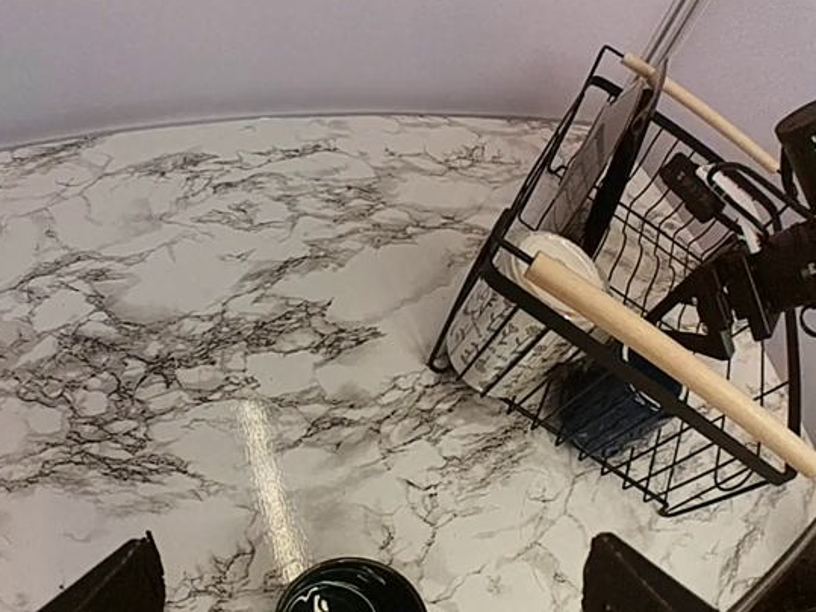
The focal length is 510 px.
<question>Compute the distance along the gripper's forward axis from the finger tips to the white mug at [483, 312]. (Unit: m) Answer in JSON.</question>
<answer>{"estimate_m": 0.268}</answer>
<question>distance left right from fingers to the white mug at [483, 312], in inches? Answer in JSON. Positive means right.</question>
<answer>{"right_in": 3.3}</answer>
